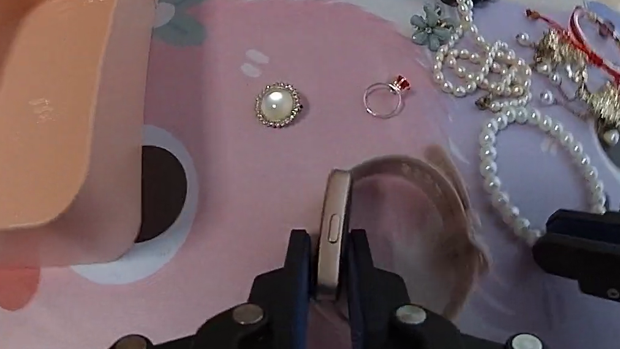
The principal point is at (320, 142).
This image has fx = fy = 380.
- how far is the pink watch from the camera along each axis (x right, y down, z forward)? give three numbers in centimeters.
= 3.1, 2.6, 13.9
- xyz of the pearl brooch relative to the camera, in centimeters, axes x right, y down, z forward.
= -1.8, -1.8, 15.9
